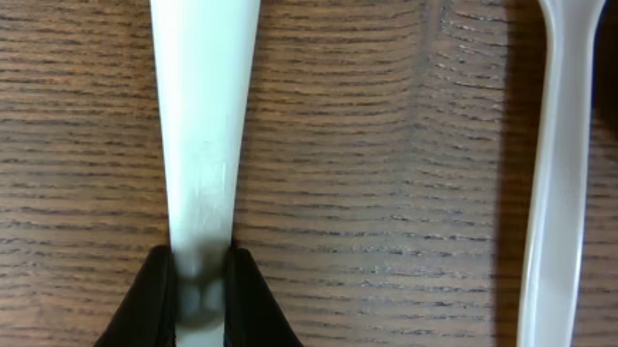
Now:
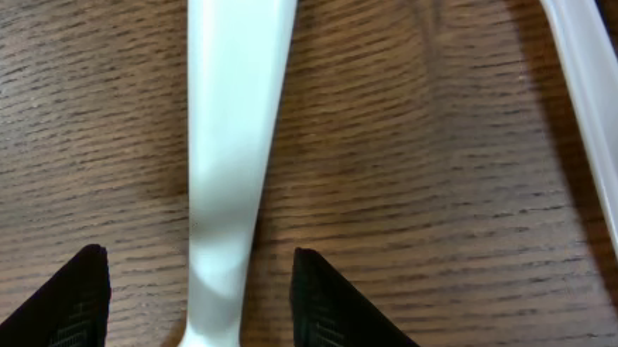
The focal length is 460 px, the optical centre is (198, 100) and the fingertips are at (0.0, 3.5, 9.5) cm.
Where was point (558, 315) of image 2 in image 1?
[448, 339]
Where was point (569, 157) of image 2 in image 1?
[510, 193]
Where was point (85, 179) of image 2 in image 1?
out of view
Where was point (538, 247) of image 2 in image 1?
[453, 274]
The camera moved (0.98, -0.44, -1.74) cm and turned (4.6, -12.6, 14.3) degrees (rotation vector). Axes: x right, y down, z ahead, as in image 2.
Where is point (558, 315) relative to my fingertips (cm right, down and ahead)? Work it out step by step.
Match in image 1: (448, 339)
Lens distortion: small
With the camera's turn undone = (448, 339) rotated by (-4.6, 12.6, -14.3) degrees = (690, 337)
Shift in x = 690 - 558 = 132 px
Pixels from centre = 690 - 198 = 492 px
Depth = (focal length × move right - pixels from centre × move ahead) / shift = (460 × 0.98 - 492 × (-1.74)) / 132 = (450.8 - (-856.08)) / 132 = 1306.88 / 132 = 9.9 cm
Right of the camera ≈ 7.9 cm
Down from the camera ≈ 4.7 cm
From the fingertips = (right, down, depth) - fingertips = (7.9, 4.7, 9.9) - (0.0, 3.5, 9.5) = (7.9, 1.2, 0.4) cm
Between the fingers? no
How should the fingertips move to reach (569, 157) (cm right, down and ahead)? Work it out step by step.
Match in image 1: (510, 193)
Lens distortion: small
With the camera's turn undone = (510, 193) rotated by (-4.6, 12.6, -14.3) degrees = (716, 142)
Shift in x = 716 - 569 = 147 px
Pixels from centre = 716 - 198 = 518 px
Depth = (focal length × move right - pixels from centre × move ahead) / shift = (460 × 0.98 - 518 × (-1.74)) / 147 = (450.8 - (-901.32)) / 147 = 1352.12 / 147 = 9.2 cm
Right of the camera = (x - centre x) × depth / focal length = (569 - 198) × 9.2 / 460 = 7.4 cm
Down from the camera = (y - centre y) × depth / focal length = (157 - 100) × 9.2 / 460 = 1.1 cm
From the fingertips = (right, down, depth) - fingertips = (7.4, 1.1, 9.2) - (0.0, 3.5, 9.5) = (7.4, -2.4, -0.3) cm
Between the fingers? no
